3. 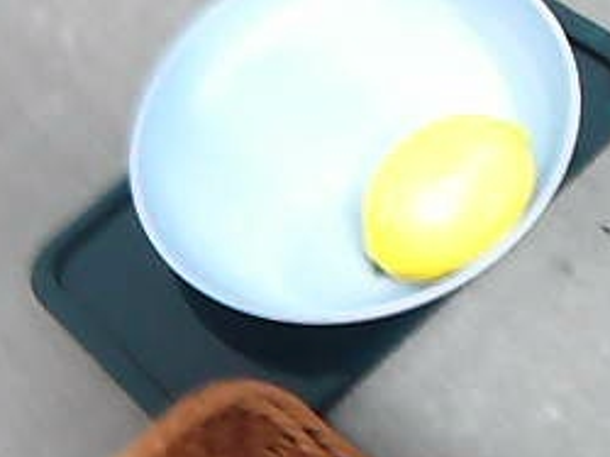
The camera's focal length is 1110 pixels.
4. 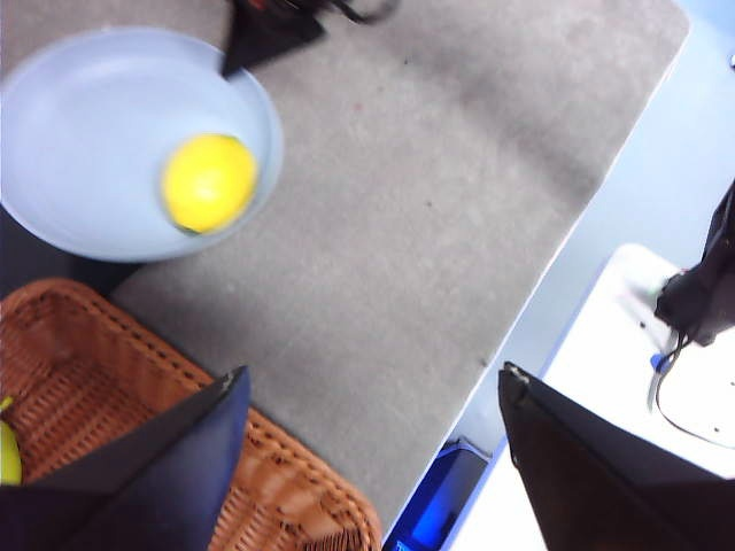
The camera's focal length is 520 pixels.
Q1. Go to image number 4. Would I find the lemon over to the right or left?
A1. left

